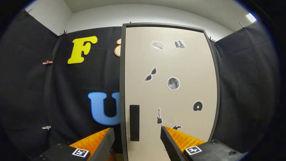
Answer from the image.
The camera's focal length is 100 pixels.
### Verify: the surface at x=100, y=57 has smaller depth from the camera than the tall cabinet seen at x=170, y=94. (Y/N)
N.

### Which one is deeper in the image, the surface at x=204, y=128 or the surface at x=212, y=46?
surface at x=212, y=46

### Could you check which is nearer to the camera, the surface at x=73, y=141 or the black vertical handle seen at x=134, y=123?
black vertical handle seen at x=134, y=123

### distance from camera to the surface at x=80, y=54 in centimeters? Digits only.
73.6

### The surface at x=181, y=18 — depth in centimeters? Digits only.
120.7

